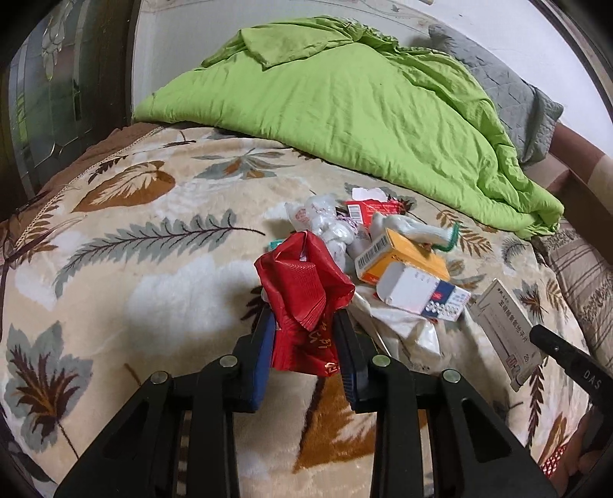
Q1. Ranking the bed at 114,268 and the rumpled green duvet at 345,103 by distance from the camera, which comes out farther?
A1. the rumpled green duvet

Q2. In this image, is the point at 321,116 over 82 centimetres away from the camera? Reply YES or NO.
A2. NO

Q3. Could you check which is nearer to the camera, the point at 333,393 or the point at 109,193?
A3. the point at 333,393

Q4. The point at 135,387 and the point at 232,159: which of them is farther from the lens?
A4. the point at 232,159

